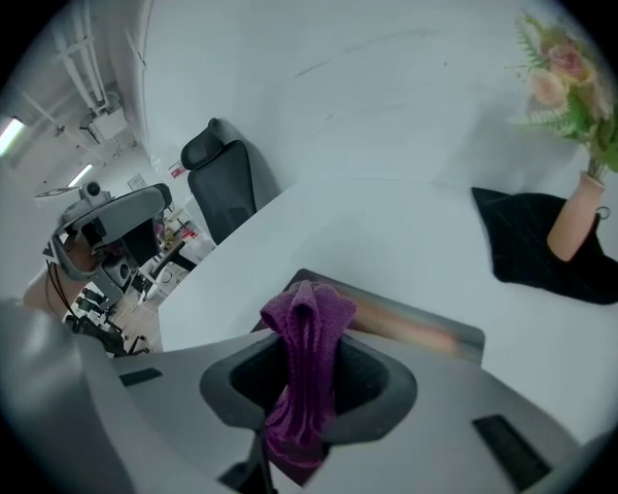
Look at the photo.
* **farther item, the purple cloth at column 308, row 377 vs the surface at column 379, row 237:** The surface at column 379, row 237.
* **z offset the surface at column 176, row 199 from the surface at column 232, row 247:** 74.8cm.
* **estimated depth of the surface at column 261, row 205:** 81.0cm.
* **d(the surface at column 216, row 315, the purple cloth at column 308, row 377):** 21.5cm.
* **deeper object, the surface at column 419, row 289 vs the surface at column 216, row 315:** The surface at column 216, row 315.
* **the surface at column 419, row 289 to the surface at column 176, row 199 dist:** 168.1cm.
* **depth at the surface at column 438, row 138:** 21.4cm.
